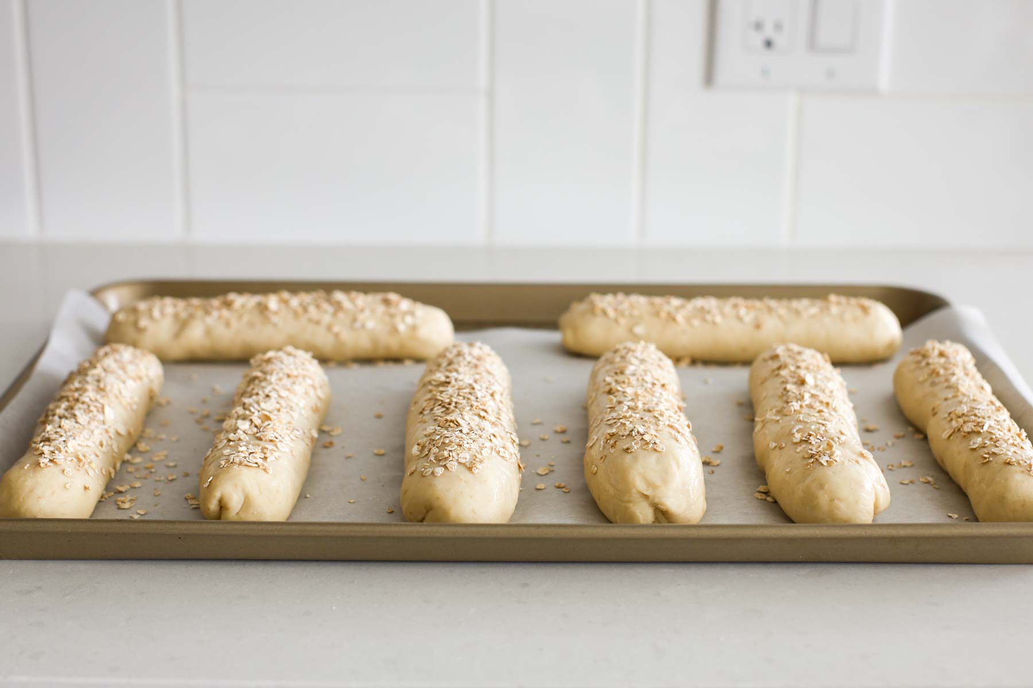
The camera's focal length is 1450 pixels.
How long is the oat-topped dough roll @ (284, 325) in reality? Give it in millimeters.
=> around 185 millimeters
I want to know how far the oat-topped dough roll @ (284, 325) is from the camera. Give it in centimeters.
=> It's roughly 77.9 centimeters from the lens.
